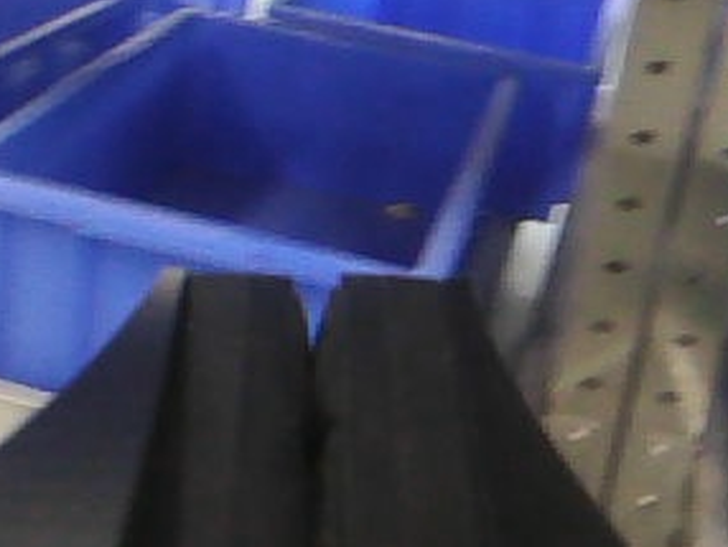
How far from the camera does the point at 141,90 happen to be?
1308 millimetres

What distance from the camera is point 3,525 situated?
7.8 centimetres

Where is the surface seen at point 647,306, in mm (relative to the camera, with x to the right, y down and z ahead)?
(185, 20, 848)

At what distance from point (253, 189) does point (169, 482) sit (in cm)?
136.1

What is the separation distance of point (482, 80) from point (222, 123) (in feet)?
1.061

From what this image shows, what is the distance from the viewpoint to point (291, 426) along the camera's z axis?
103 millimetres

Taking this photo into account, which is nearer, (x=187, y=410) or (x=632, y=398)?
(x=187, y=410)

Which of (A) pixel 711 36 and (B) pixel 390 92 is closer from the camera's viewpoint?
(A) pixel 711 36

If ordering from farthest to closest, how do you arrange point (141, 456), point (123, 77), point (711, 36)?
point (123, 77) > point (711, 36) > point (141, 456)

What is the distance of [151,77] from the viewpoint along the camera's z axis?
132.6 centimetres

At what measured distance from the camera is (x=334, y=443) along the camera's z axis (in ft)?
0.325

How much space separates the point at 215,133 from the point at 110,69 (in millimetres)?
226

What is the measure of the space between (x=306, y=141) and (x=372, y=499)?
51.38 inches

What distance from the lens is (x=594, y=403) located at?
34.79 inches

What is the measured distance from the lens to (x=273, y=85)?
1.381 meters

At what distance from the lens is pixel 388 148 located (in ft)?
4.456

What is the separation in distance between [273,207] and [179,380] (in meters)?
1.330

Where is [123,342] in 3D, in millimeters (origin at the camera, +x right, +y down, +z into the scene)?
(-20, 6, 106)

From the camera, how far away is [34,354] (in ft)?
3.054

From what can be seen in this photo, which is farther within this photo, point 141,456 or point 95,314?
point 95,314

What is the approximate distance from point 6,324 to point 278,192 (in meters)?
0.565

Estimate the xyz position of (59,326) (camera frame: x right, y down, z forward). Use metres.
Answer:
(-0.226, 0.040, 0.938)

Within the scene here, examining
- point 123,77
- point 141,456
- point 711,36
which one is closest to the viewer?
point 141,456
